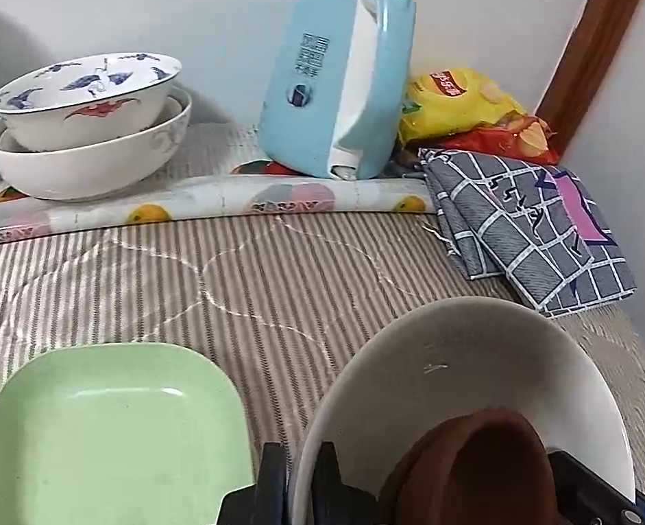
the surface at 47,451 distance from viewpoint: 18 centimeters.
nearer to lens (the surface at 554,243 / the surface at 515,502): The surface at 515,502.
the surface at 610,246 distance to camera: 45 centimeters.
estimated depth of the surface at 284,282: 32 centimeters.
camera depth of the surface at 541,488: 11 centimeters.
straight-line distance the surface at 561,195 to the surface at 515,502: 43 centimeters.
